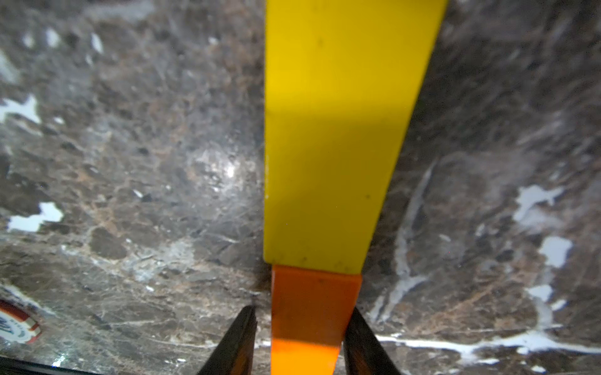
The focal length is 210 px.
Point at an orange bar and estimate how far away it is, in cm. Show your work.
Pixel: (314, 297)
Edge pixels: (271, 319), (349, 321)
Size in pixels = sqrt((349 - 271)^2 + (321 - 319)^2) = 78 px
Physical size: about 2.8 cm
Depth = focal length * physical size / size in pixels = 210 * 2.8 / 78 = 7.5 cm
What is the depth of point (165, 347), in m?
0.126
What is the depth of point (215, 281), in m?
0.093
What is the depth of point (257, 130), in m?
0.060
